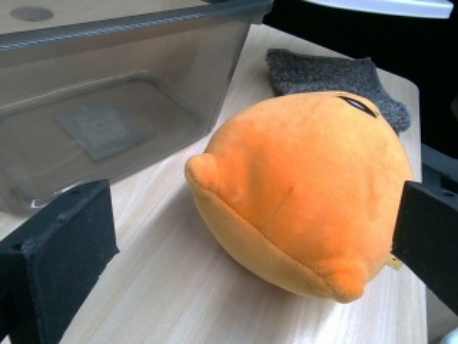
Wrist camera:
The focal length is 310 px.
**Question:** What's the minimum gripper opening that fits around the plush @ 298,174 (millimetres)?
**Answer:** That'd be about 111 millimetres.

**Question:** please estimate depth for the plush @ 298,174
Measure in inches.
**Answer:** Looks like 5.9 inches.

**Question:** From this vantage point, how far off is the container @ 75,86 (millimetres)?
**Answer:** Its depth is about 160 millimetres.

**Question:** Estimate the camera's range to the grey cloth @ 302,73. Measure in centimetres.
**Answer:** Somewhere near 39.6 centimetres.

